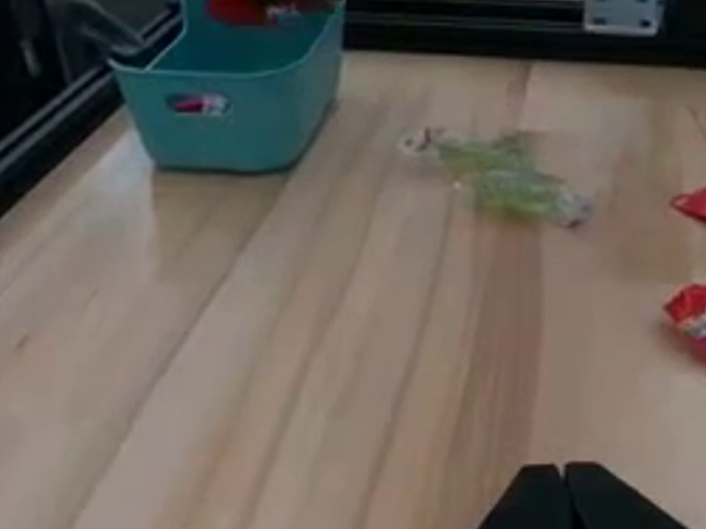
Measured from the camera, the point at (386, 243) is 17.2 inches away.
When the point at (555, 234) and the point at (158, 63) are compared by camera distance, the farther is the point at (158, 63).
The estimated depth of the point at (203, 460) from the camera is 12.7 inches.
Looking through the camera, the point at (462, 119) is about 21.6 inches away.
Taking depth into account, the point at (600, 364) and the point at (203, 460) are 6.1 inches apart.
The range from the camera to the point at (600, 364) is 13.8 inches.
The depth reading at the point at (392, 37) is 25.6 inches.
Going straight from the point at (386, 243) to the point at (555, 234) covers 3.2 inches.
